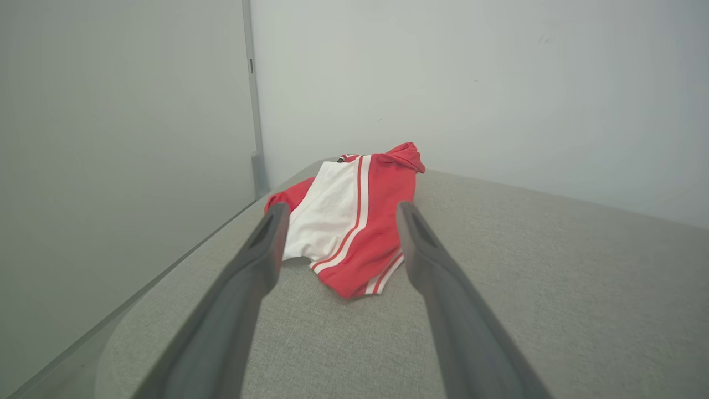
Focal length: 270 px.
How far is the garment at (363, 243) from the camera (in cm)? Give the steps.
Real span: about 15.8 cm
Endpoints: (336, 162), (380, 293)
Span in the image = sqrt((380 - 336)^2 + (293 - 162)^2) = 138 px
Distance = focal length * real span / span in the image = 270 * 15.8 / 138 = 30.9 cm
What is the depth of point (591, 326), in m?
0.233
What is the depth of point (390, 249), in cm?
28.2
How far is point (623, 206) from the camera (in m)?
0.586
